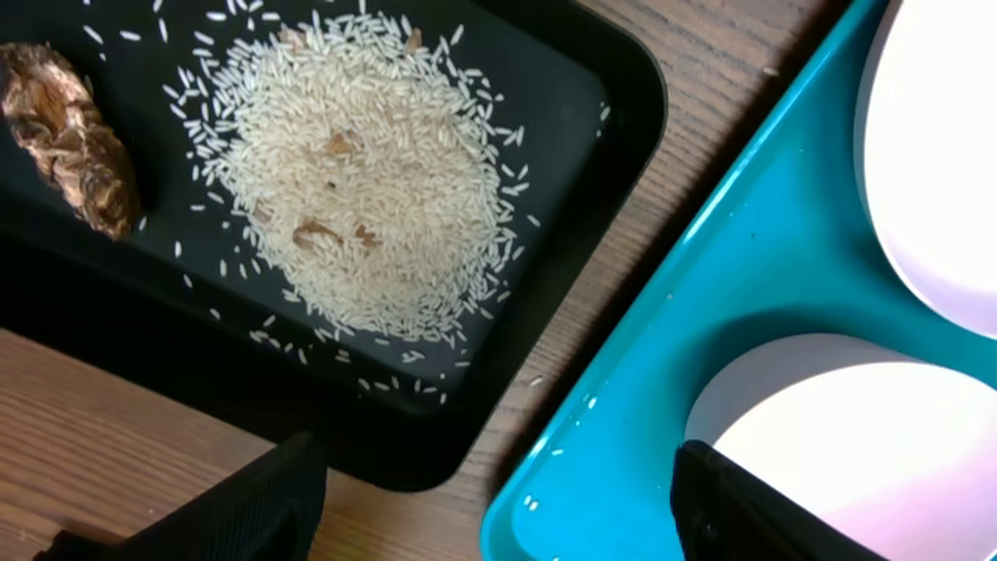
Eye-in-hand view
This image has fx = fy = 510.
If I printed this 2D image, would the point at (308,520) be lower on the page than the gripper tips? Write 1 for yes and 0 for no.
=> 1
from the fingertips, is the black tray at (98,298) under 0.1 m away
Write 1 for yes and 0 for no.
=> 0
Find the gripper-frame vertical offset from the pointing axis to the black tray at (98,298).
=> down by 0.028 m
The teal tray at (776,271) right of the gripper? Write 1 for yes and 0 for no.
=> 1
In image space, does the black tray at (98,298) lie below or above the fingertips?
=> above
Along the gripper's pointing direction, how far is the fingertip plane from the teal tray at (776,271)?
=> 0.114 m
